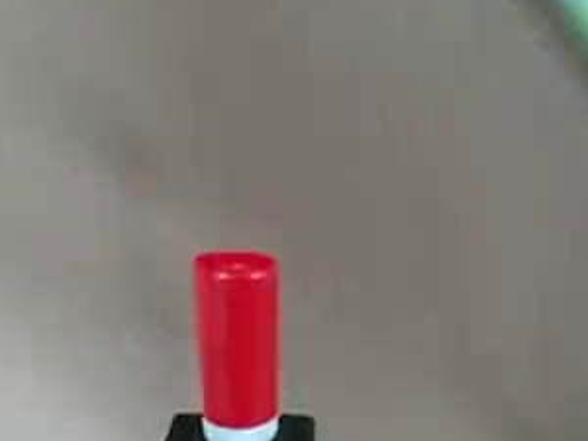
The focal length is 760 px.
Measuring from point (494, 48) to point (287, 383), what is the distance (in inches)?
7.22

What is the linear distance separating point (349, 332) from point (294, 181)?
7.4 cm

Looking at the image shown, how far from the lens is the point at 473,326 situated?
35.8 cm

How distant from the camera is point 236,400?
13.8 centimetres

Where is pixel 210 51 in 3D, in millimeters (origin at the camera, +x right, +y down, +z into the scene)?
(-37, -75, 339)

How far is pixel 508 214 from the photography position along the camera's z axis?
0.359 meters

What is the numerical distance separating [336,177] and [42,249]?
0.440 ft

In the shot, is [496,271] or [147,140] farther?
[496,271]

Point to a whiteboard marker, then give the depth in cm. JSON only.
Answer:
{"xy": [236, 345], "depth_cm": 13.5}

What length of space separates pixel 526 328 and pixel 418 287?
0.057 metres

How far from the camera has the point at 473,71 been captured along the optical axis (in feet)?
1.166

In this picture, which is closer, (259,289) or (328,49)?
(259,289)

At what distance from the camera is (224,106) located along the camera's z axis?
0.340 metres

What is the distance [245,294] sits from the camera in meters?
0.133

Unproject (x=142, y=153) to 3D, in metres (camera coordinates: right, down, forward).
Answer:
(-0.067, -0.030, 0.336)

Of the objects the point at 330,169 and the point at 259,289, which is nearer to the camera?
the point at 259,289

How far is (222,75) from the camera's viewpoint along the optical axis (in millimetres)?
340

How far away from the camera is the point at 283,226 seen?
345mm
